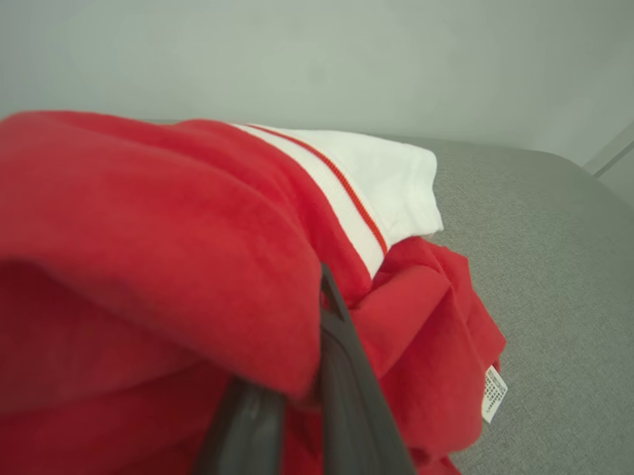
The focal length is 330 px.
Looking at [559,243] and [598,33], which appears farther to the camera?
[598,33]

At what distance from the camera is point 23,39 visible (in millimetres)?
266

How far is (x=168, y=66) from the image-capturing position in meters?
0.321

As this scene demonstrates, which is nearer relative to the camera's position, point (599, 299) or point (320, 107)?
point (599, 299)

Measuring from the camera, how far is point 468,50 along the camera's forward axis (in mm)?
409

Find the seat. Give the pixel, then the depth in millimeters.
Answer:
(555, 264), 314 millimeters

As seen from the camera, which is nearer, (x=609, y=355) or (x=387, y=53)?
(x=609, y=355)

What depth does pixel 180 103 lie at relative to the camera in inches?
13.64

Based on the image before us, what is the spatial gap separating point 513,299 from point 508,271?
0.031 metres

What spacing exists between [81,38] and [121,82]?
0.045 metres

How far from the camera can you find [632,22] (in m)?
0.456

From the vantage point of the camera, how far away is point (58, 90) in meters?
0.304

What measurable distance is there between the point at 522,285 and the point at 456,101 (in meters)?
0.306

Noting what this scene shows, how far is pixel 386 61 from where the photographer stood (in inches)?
15.06

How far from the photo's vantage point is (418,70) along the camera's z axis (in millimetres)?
406

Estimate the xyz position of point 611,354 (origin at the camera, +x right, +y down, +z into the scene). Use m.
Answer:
(0.247, 0.098, 0.258)

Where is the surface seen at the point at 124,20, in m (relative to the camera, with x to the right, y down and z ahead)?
(-0.163, -0.184, 0.281)

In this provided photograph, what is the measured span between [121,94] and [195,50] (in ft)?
0.279
